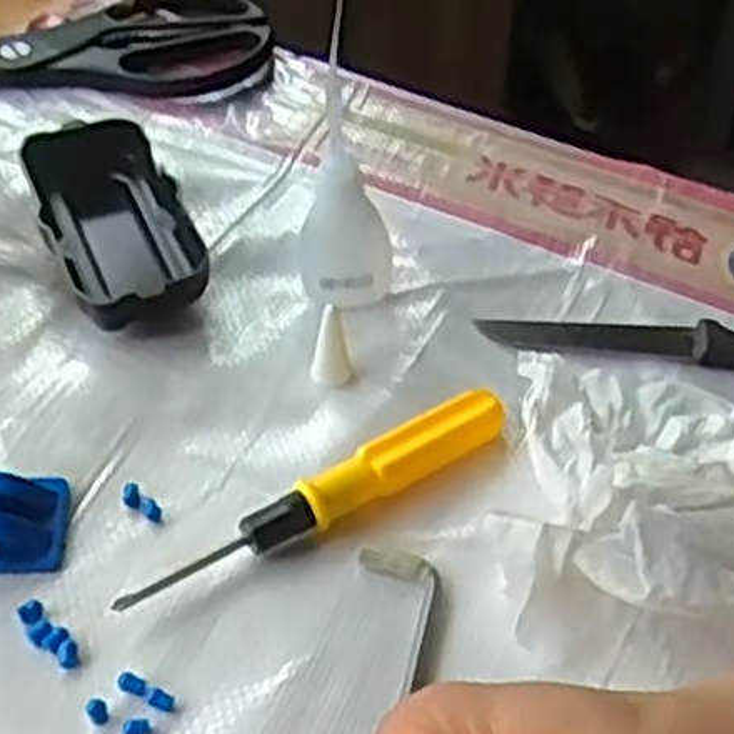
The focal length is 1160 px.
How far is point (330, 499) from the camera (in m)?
0.374
